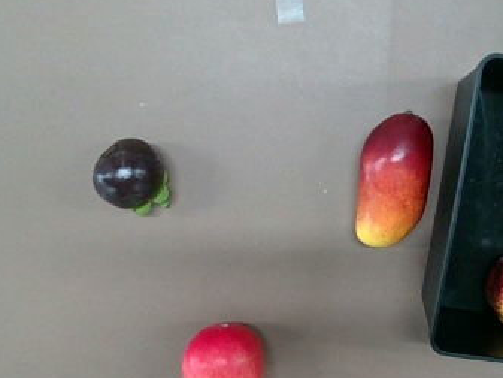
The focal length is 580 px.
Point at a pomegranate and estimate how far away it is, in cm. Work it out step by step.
Location: (224, 368)
Opposite edges: (181, 370), (264, 370)
Size in the image = 264 - 181 = 83 px
Physical size: about 7.5 cm
Depth = focal length * physical size / size in the image = 580 * 7.5 / 83 = 52.4 cm
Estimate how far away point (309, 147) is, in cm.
54.1
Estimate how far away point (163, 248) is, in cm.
56.1
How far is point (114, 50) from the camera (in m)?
0.528
